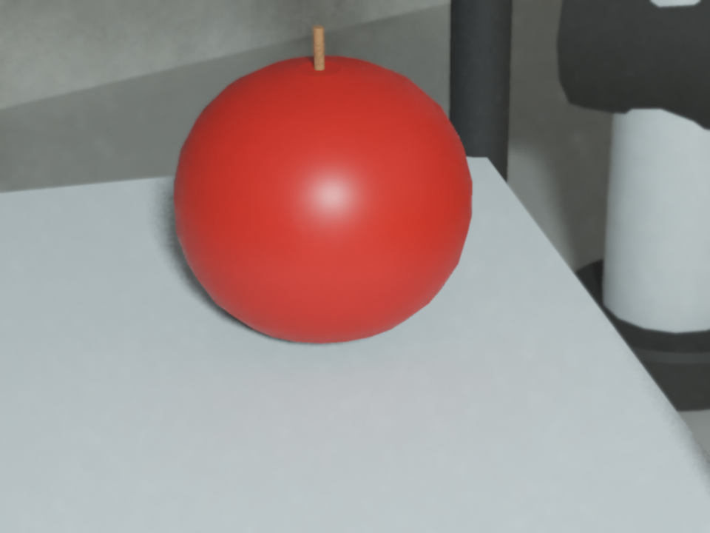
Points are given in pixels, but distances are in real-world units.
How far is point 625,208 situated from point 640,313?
5.8cm

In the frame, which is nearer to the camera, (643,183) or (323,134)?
(323,134)

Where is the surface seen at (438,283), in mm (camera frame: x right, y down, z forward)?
(20, 4, 378)

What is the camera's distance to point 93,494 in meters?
0.338

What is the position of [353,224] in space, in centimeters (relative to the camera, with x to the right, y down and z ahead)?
(0.0, -0.9, 35.5)

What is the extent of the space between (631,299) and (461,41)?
0.374 m

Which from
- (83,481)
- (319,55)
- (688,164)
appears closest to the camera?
(83,481)

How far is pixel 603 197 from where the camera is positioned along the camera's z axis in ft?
3.498

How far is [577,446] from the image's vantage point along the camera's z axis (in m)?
0.351

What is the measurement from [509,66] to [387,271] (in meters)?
0.151

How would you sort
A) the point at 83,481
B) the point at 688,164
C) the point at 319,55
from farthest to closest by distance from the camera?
1. the point at 688,164
2. the point at 319,55
3. the point at 83,481

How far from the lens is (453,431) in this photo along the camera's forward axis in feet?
1.172

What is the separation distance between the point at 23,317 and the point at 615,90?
1.437 ft

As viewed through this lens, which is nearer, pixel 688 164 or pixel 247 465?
pixel 247 465

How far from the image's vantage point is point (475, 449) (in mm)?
351

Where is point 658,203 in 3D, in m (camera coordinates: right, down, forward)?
(0.153, -0.032, 0.798)

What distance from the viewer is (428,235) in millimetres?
365

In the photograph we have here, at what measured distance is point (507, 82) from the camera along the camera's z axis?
0.493 metres

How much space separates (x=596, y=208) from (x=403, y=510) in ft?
2.429

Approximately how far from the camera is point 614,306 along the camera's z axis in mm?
843

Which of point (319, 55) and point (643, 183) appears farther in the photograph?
point (643, 183)

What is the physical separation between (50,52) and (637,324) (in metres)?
0.598

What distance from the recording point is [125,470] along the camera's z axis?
0.346 meters
